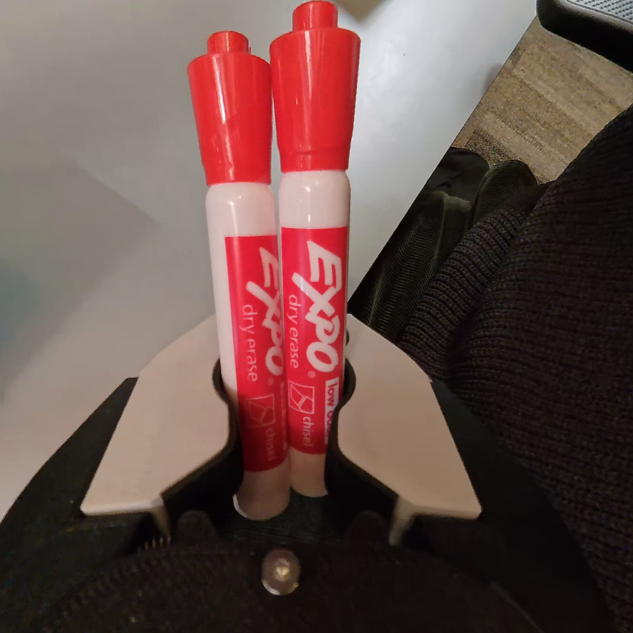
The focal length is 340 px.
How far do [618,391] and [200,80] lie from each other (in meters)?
0.186

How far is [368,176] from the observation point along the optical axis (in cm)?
22.5

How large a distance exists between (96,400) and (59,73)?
183 mm

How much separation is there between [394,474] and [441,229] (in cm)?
23.1

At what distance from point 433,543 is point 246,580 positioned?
32 millimetres

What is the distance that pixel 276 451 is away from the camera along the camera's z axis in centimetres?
9.3

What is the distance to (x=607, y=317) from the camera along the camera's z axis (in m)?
0.165

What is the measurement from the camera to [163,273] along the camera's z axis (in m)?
0.171

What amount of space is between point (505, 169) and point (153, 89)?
0.917 feet

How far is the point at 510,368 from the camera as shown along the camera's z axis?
175 millimetres

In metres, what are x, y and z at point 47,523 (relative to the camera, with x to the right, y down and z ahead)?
(-0.047, 0.037, 0.053)

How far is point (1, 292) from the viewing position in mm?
147

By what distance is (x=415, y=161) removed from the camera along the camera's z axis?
9.43 inches

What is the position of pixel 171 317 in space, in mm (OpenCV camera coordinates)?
(-74, 2, 166)

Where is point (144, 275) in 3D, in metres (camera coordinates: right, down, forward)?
(-0.089, -0.020, 0.168)

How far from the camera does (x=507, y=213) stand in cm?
24.3

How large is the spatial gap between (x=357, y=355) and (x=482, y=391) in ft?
0.341

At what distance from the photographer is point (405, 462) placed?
70mm
